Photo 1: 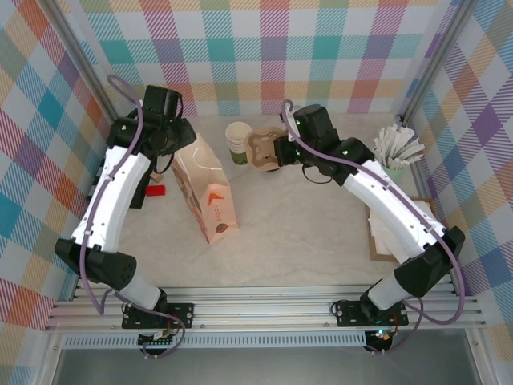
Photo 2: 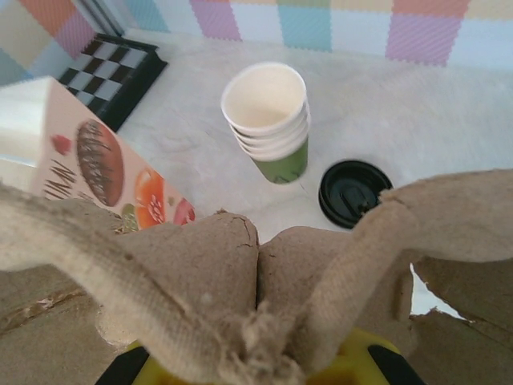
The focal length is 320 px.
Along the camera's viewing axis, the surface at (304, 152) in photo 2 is 0.39m out.
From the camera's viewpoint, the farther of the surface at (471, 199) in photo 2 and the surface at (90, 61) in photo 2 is the surface at (90, 61) in photo 2.
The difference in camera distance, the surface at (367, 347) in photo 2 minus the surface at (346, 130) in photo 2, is -0.40m.
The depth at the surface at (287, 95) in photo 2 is 0.36m.
